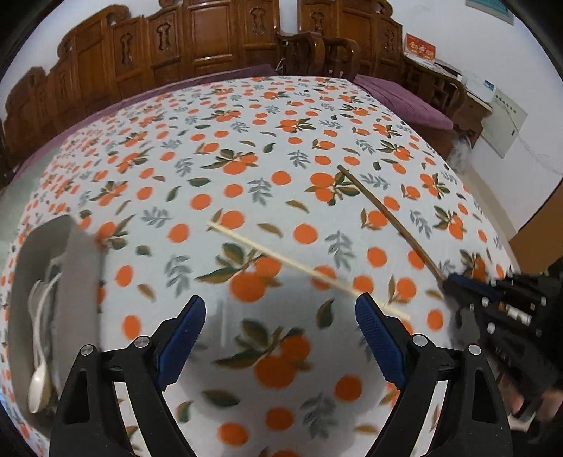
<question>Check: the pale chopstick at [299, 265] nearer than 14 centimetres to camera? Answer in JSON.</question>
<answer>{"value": false}</answer>
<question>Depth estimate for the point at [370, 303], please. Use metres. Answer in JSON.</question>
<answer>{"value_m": 0.102}</answer>
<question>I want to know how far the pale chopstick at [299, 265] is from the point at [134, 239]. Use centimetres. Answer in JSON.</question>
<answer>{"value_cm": 16.1}</answer>
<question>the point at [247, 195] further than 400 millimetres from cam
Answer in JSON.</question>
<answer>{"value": false}</answer>
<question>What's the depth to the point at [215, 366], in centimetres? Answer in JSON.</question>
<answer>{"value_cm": 12.8}</answer>
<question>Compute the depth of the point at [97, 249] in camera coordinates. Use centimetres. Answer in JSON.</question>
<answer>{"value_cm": 15.7}</answer>
